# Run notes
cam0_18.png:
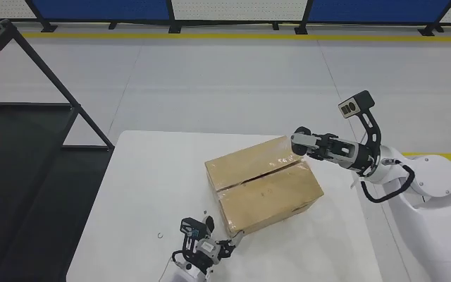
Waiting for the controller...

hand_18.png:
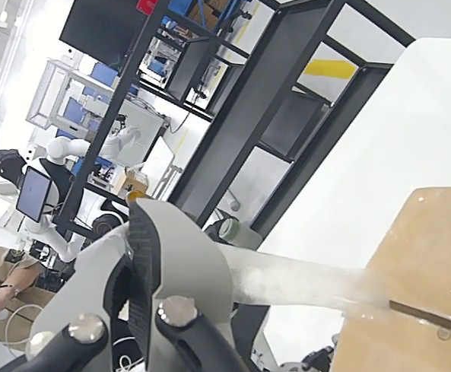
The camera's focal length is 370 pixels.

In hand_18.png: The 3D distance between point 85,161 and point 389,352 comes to 28.7 inches.
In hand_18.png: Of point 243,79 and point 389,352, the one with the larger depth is point 243,79.
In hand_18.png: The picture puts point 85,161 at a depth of 33.3 inches.
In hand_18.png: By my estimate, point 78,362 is 2.8 inches from the camera.
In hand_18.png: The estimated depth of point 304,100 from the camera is 76.3 inches.
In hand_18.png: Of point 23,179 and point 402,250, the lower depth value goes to point 402,250.
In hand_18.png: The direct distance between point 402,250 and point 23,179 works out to 63.8 inches.
